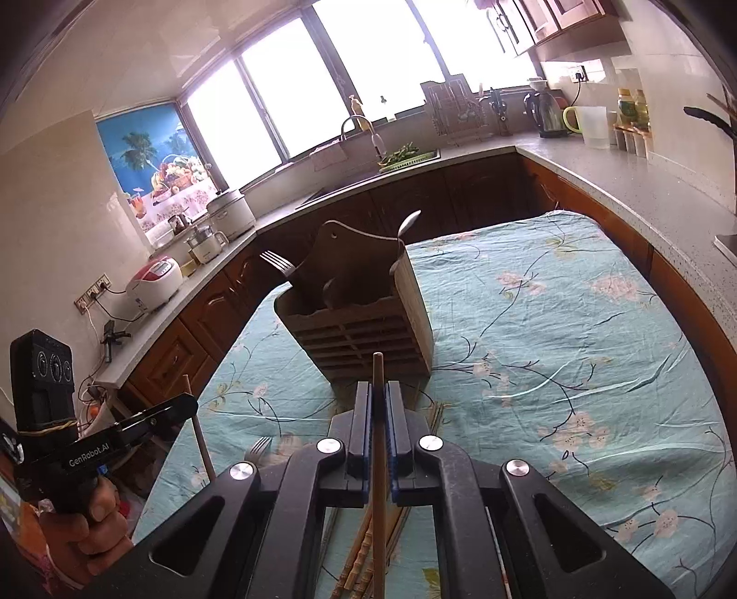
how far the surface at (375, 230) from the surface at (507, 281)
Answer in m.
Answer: 0.989
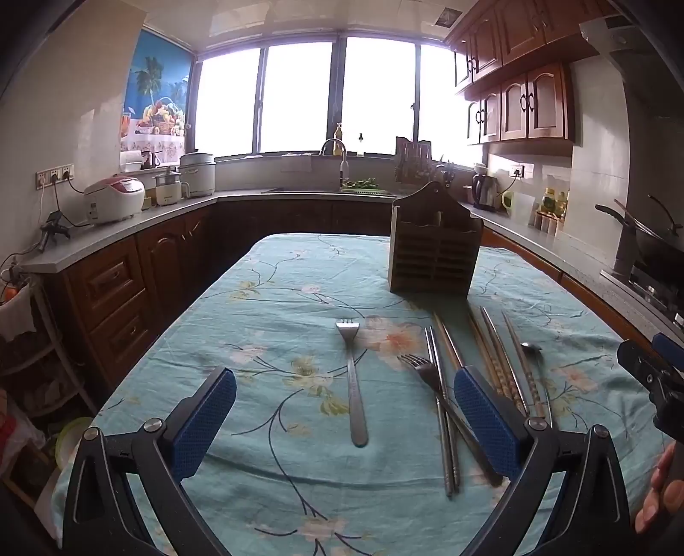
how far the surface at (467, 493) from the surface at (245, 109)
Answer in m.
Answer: 2.513
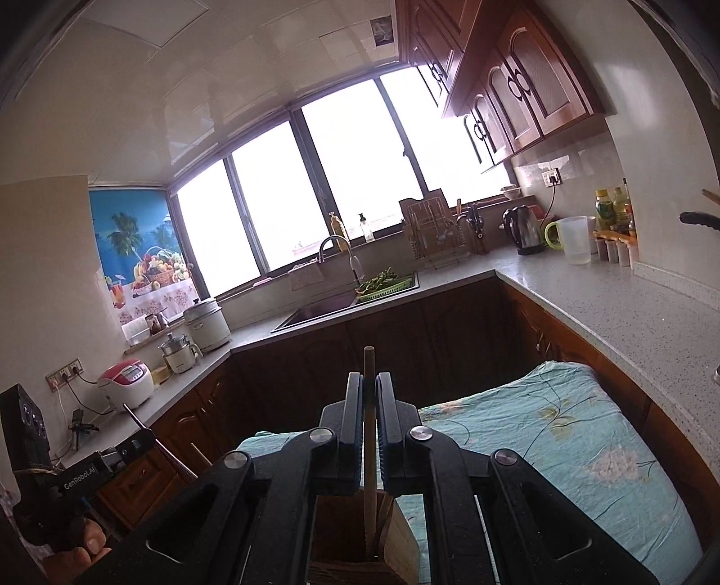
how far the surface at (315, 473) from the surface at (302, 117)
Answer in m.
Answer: 2.027
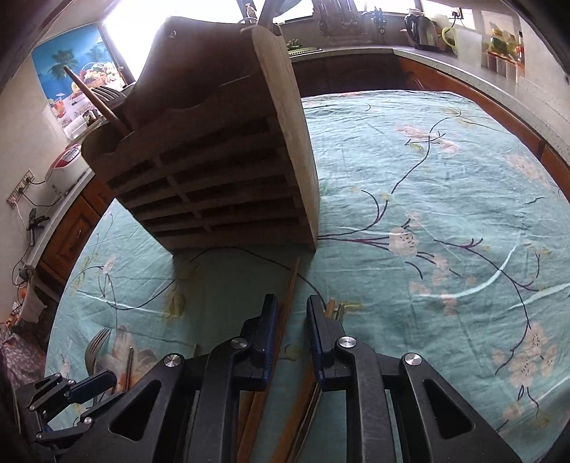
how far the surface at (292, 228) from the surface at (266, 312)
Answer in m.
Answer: 0.053
